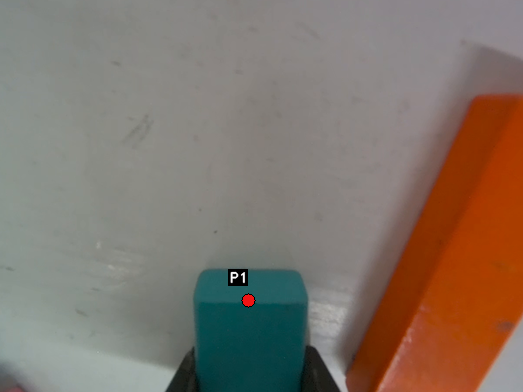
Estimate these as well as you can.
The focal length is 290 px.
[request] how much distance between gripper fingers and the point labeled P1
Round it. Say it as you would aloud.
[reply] four centimetres
